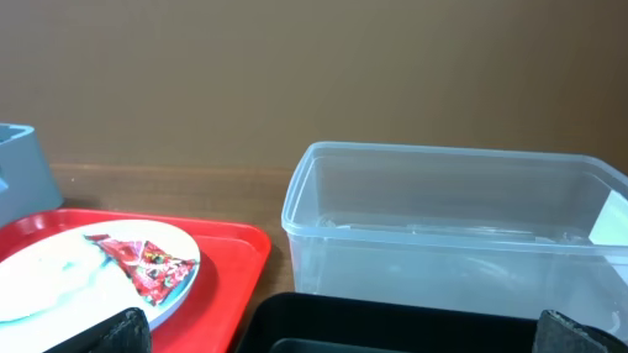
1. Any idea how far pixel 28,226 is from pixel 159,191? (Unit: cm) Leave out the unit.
14.9
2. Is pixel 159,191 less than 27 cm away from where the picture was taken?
nope
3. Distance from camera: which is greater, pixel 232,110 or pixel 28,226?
pixel 232,110
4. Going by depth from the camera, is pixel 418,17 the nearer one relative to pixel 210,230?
nope
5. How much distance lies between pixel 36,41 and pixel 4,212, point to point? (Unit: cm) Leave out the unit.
27.1
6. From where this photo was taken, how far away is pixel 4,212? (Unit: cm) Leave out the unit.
45.7
